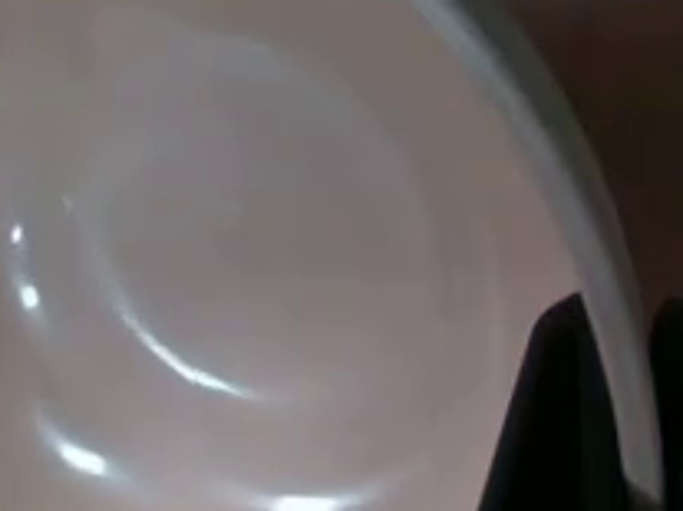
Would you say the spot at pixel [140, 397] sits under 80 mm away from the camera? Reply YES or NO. NO
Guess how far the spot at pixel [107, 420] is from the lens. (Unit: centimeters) 17.9 cm
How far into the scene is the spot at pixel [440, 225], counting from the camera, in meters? 0.147 m
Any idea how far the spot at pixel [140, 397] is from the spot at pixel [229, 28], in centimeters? 6.1 cm
